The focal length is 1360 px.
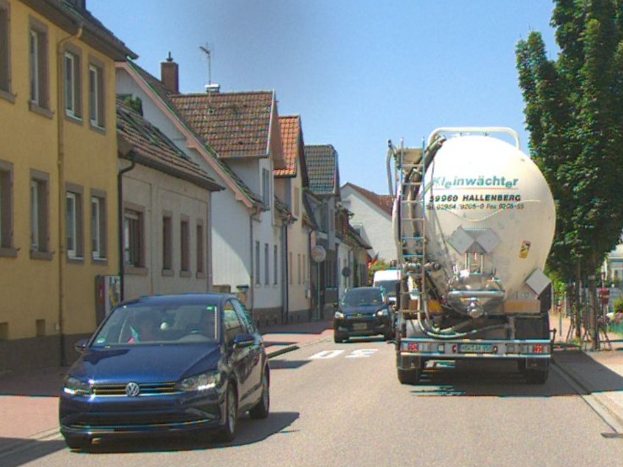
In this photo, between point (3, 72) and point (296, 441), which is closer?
point (296, 441)

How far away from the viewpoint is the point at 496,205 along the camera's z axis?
19.8 metres

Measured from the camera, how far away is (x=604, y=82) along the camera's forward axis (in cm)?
2958

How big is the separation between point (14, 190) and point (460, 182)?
9.33 metres

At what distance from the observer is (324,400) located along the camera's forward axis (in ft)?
64.8

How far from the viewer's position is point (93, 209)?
30.5 meters

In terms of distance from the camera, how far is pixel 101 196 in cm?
3120

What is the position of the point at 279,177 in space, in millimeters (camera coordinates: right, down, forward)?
(-1407, -2412, 61804)

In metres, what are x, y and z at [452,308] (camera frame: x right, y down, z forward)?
(2.10, 1.06, 20.24)

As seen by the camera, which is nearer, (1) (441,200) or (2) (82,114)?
(1) (441,200)

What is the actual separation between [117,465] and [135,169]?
850 inches

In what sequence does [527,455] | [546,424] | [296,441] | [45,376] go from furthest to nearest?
[45,376]
[546,424]
[296,441]
[527,455]

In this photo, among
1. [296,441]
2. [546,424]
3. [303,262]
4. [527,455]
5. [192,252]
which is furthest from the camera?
[303,262]

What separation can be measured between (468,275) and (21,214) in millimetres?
9818

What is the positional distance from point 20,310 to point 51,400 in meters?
5.43

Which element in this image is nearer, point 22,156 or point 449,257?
point 449,257

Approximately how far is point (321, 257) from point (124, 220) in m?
35.5

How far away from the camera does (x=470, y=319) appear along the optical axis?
22.6 m

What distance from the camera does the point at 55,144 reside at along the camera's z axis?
28056mm

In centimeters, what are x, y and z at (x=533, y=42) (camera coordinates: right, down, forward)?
(510, -421, 3118)

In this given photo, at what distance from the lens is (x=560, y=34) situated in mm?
31116

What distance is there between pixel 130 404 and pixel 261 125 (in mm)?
40536

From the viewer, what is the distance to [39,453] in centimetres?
1446
